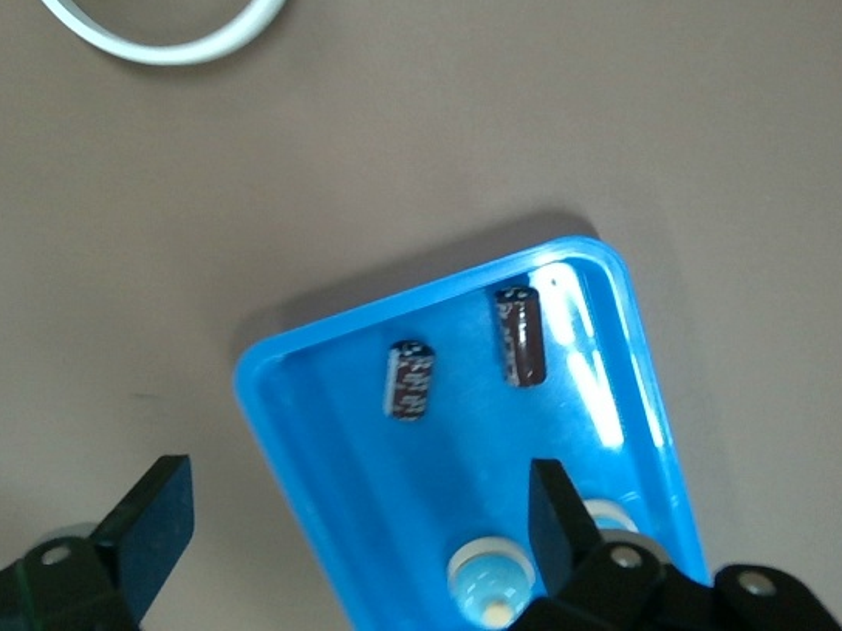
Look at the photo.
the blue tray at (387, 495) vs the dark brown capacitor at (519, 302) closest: dark brown capacitor
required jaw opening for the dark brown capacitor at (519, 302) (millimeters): 26
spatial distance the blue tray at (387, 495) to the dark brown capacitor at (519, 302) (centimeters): 18.8
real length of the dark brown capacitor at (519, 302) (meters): 0.066
